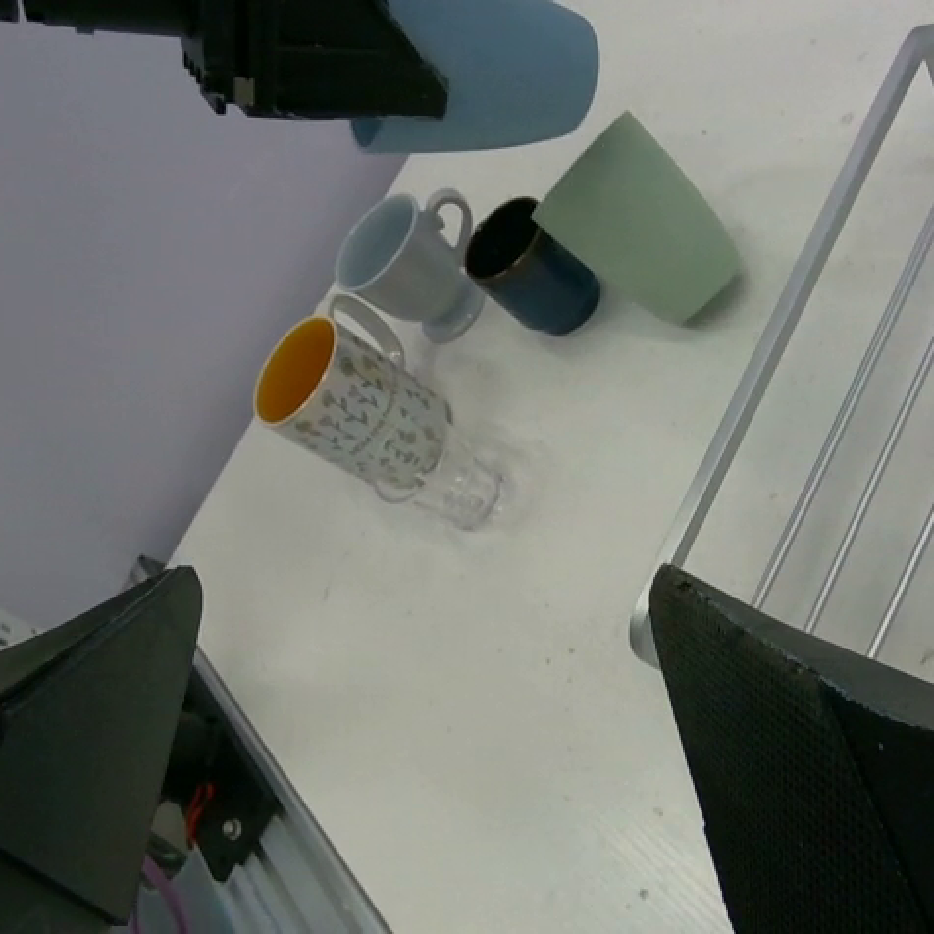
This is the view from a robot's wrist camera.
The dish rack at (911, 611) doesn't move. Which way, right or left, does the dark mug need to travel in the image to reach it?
right

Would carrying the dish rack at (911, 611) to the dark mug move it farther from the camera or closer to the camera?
farther

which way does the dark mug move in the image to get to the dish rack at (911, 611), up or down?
down

